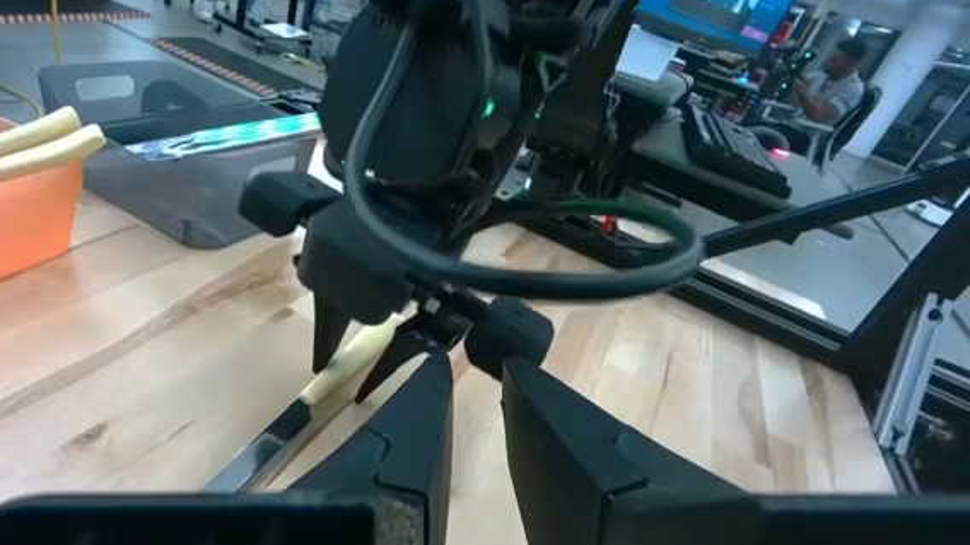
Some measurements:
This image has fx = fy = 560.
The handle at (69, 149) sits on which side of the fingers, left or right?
Should be left.

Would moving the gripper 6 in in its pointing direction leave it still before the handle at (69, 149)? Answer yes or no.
Yes.

